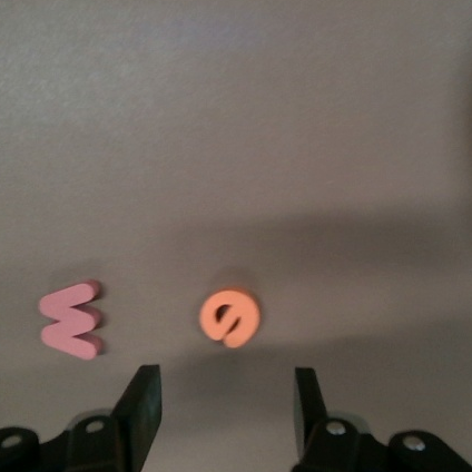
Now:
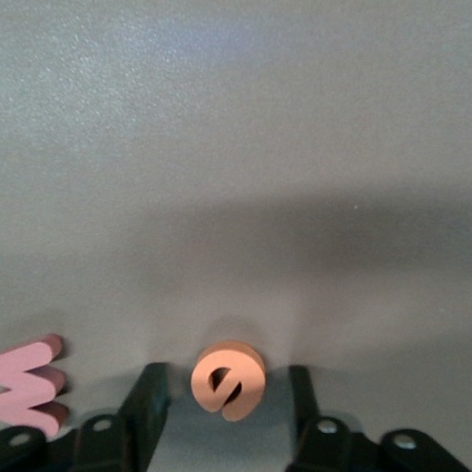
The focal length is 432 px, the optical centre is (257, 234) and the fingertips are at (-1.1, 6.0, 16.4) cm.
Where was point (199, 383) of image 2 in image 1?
[206, 317]
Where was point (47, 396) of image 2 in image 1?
[87, 327]
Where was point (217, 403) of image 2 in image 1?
[220, 333]
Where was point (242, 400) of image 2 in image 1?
[240, 330]
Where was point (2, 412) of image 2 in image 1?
[52, 339]
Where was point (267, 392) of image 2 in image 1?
[260, 327]
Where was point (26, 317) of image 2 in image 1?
[71, 265]
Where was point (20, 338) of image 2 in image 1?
[66, 282]
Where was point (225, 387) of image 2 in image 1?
[227, 320]
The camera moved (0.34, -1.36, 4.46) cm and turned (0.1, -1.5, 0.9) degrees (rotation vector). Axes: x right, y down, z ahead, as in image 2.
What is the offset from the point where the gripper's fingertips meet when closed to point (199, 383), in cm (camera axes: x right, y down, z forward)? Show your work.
In image 1: (206, 317)
Lens distortion: small
With the camera's turn undone = (206, 317) rotated by (-0.1, 1.5, -0.9) degrees = (219, 318)
Disparity in y = 318 - 383 = -65 px
Pixels from centre = 318 - 234 = 84 px
Depth = (focal length · move down - pixels from centre · move ahead) / disparity = (432 · (-1.36) - 84 · 4.46) / (-65) = (-587.52 - 374.64) / (-65) = -962.16 / (-65) = 14.8 cm
Right of the camera = (x - centre x) · depth / focal length = (199 - 257) · 14.8 / 432 = -2.0 cm
Down from the camera = (y - centre y) · depth / focal length = (383 - 234) · 14.8 / 432 = 5.1 cm
From the fingertips = (right, down, depth) - fingertips = (-2.0, 5.1, 14.8) - (-1.1, 6.0, 16.4) = (-0.9, -0.9, -1.6) cm
Would closing now pinch that exact spot? maybe
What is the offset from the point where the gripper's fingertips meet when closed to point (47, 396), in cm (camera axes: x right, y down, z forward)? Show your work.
In image 1: (87, 327)
Lens distortion: small
With the camera's turn undone = (87, 327) rotated by (-0.1, 1.5, -0.9) degrees = (101, 329)
Disparity in y = 329 - 396 = -67 px
Pixels from centre = 329 - 234 = 95 px
Depth = (focal length · move down - pixels from centre · move ahead) / disparity = (432 · (-1.36) - 95 · 4.46) / (-67) = (-587.52 - 423.7) / (-67) = -1011.22 / (-67) = 15.1 cm
Right of the camera = (x - centre x) · depth / focal length = (47 - 257) · 15.1 / 432 = -7.3 cm
Down from the camera = (y - centre y) · depth / focal length = (396 - 234) · 15.1 / 432 = 5.7 cm
From the fingertips = (right, down, depth) - fingertips = (-7.3, 5.7, 15.1) - (-1.1, 6.0, 16.4) = (-6.2, -0.3, -1.3) cm
Would closing now pinch that exact spot? no
